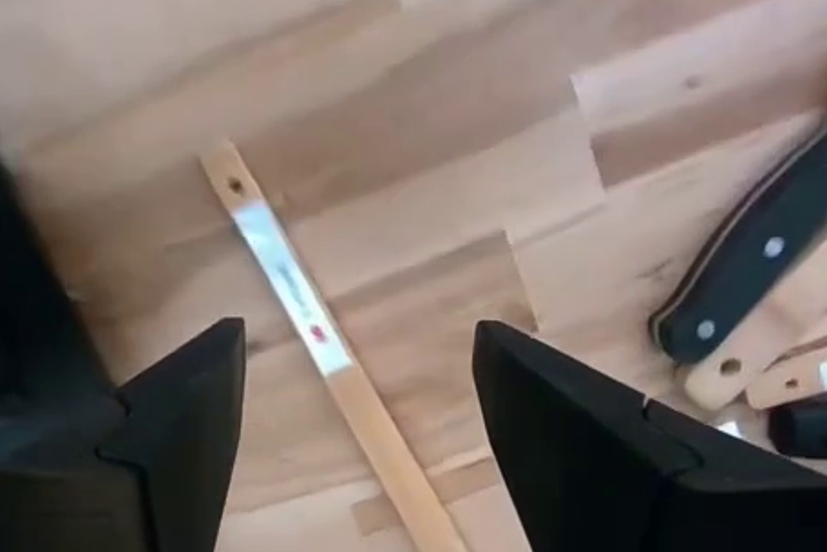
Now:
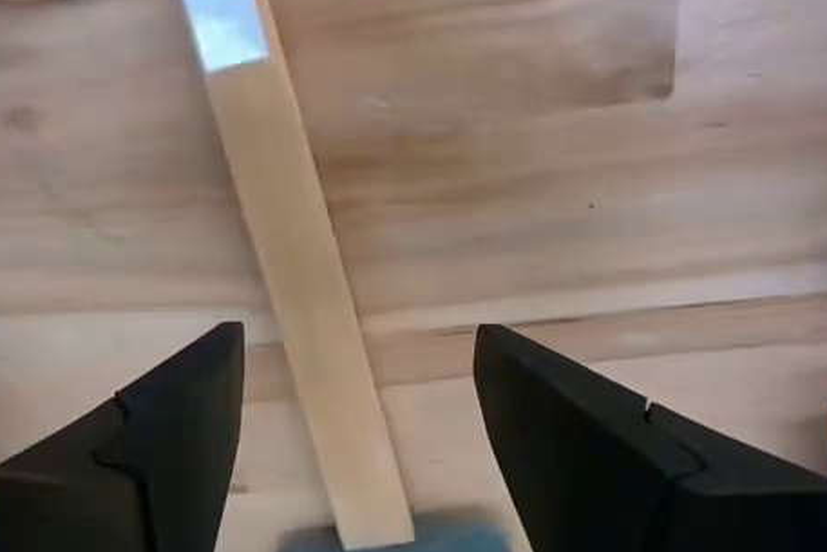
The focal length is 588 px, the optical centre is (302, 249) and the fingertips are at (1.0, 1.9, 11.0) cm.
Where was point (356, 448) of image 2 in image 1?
[441, 543]
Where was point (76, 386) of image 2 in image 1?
[274, 548]
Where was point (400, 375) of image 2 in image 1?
[454, 495]
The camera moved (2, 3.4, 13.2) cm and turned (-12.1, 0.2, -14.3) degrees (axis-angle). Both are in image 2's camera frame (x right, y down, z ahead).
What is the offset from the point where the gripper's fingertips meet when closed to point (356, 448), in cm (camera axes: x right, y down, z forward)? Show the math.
In image 1: (441, 543)
Lens distortion: small, but the parallax is too slight for a reliable depth
Estimated depth ≈ 14.7 cm
Right of the camera = (x - centre x) × depth / focal length = (356 - 302) × 14.7 / 588 = 1.3 cm
Down from the camera = (y - centre y) × depth / focal length = (448 - 249) × 14.7 / 588 = 5.0 cm
Offset = (right, down, depth) - fingertips = (1.3, 5.0, 14.7) - (1.0, 1.9, 11.0) = (0.3, 3.1, 3.7) cm
Is that point where the fingertips would close? no
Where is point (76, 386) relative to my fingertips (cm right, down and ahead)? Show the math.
In image 1: (274, 548)
Lens distortion: small
With the camera's turn undone = (274, 548) rotated by (12.1, -0.2, 14.3) degrees = (221, 391)
Parallax in x = 221 - 76 = 145 px
Pixels from centre = 221 - 302 = -81 px
Depth = (focal length × move right - pixels from centre × move ahead) / parallax = (588 × 2 - (-81) × 13.2) / 145 = (1176 - (-1069.2)) / 145 = 2245.2 / 145 = 15.5 cm
Right of the camera = (x - centre x) × depth / focal length = (76 - 302) × 15.5 / 588 = -6.0 cm
Down from the camera = (y - centre y) × depth / focal length = (386 - 249) × 15.5 / 588 = 3.6 cm
Offset = (right, down, depth) - fingertips = (-6.0, 3.6, 15.5) - (1.0, 1.9, 11.0) = (-7.0, 1.7, 4.5) cm
Is that point where the fingertips would close? no
